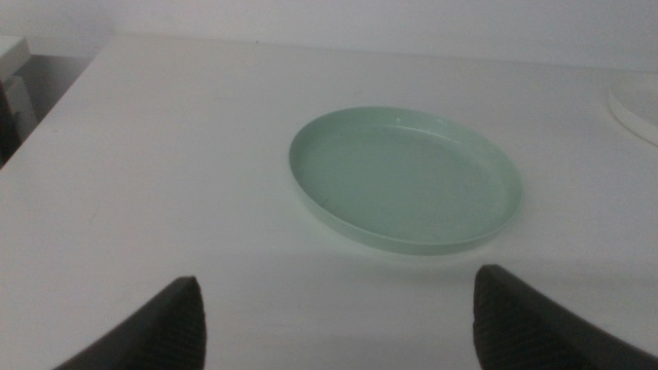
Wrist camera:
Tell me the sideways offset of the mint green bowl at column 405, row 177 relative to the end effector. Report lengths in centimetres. 5.9 cm right.
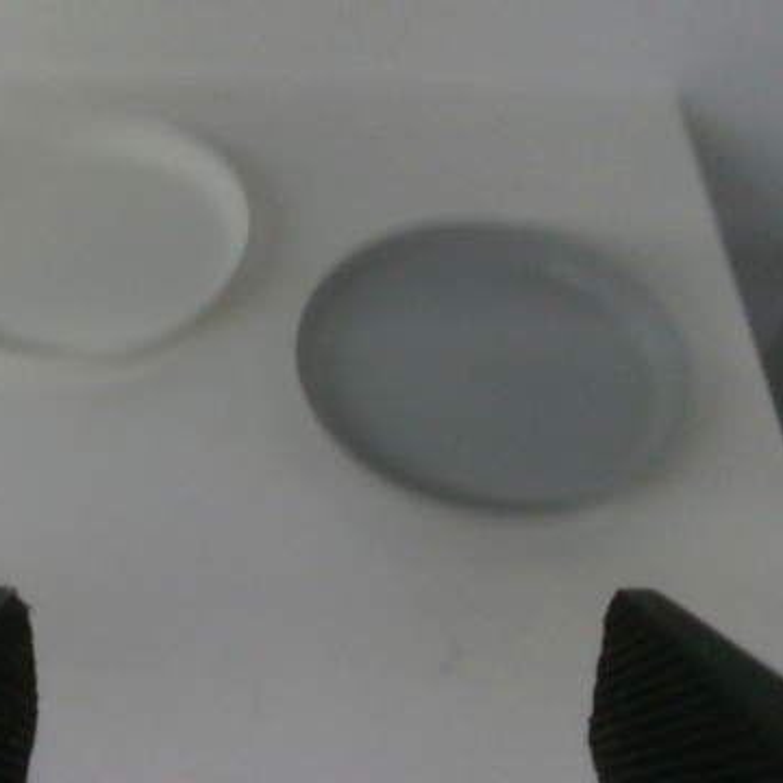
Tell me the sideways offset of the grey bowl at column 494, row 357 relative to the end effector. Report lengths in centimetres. 10.8 cm right.
